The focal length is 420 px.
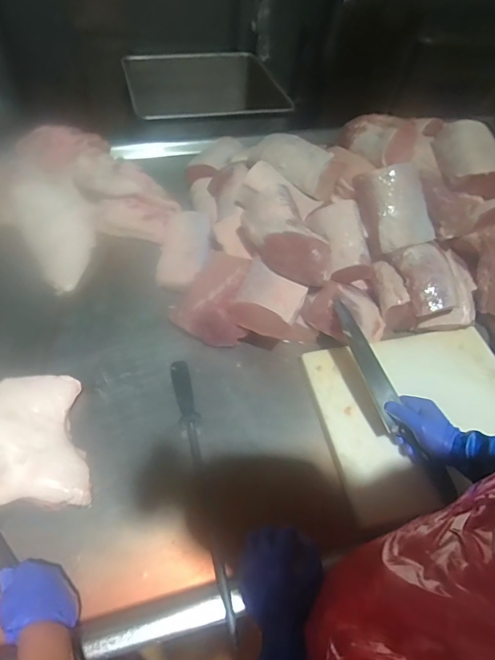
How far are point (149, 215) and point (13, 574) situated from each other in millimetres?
697

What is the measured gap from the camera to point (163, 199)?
0.967 meters

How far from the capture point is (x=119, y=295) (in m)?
0.842

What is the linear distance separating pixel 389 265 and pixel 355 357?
0.208 metres

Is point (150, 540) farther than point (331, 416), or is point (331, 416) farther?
point (331, 416)

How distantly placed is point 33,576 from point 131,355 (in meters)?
0.363

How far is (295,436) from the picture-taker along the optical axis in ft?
2.275

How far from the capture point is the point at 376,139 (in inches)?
32.45

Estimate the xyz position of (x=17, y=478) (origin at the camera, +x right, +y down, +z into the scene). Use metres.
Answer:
(-0.324, 0.210, 0.595)

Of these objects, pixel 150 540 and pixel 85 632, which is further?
pixel 150 540

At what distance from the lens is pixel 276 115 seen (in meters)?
1.653

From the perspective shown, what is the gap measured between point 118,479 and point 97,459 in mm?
46

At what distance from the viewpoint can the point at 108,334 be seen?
2.575 feet

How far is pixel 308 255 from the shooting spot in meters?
0.703

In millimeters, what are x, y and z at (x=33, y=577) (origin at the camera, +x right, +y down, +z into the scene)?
(-258, 298, 507)

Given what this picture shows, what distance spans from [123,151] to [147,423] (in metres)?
0.791

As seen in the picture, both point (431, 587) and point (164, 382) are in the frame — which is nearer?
point (431, 587)

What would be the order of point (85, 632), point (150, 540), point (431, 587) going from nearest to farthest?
1. point (431, 587)
2. point (85, 632)
3. point (150, 540)

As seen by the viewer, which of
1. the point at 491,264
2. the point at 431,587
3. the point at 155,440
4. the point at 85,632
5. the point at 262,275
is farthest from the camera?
the point at 491,264

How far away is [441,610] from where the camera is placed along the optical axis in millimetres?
228

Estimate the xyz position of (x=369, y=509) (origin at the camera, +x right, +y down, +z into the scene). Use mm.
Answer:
(181, 267, 627)

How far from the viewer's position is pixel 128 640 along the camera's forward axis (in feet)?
1.658

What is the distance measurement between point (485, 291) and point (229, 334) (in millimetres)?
510
